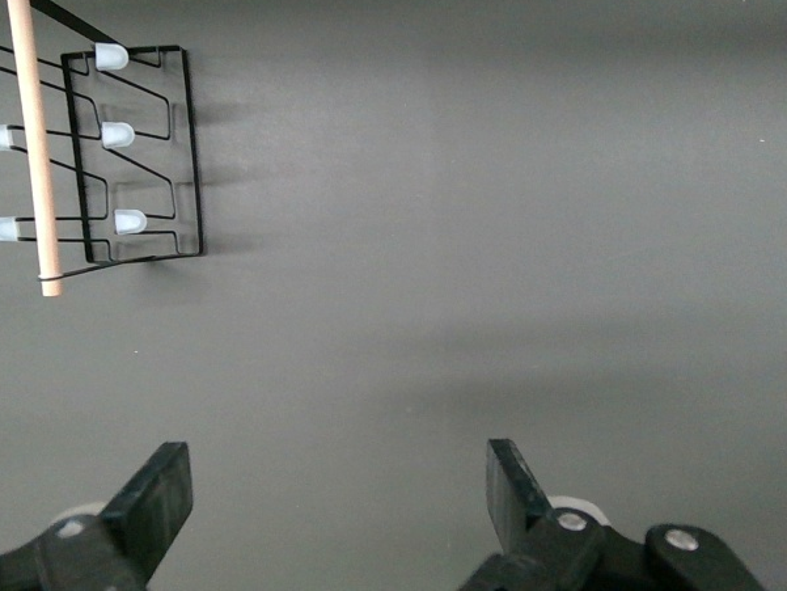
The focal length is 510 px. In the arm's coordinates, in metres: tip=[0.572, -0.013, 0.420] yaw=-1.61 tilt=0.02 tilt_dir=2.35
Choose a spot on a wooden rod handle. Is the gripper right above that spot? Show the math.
Wooden rod handle: at (43, 231)
Going straight down, the gripper lands at: (368, 298)
Offset right in the image ≈ -0.253 m
Offset up in the image ≈ 0.083 m
Image right, in the arm's axes = (cos(yaw), sin(yaw)) = (cos(-1.61), sin(-1.61)) = (-0.039, -0.999)
Image up, in the arm's axes = (-sin(yaw), cos(yaw)) = (0.999, -0.039)
Move = offset right * image right + offset up * image up = -0.253 * (-0.039, -0.999) + 0.083 * (0.999, -0.039) = (0.093, 0.250) m
New position = tip + move = (0.572, -0.013) + (0.093, 0.250) = (0.665, 0.237) m
Distance to move = sqrt(0.093^2 + 0.250^2) = 0.267 m
Lined up (within 0.02 m)? 0.267 >= 0.02, so no
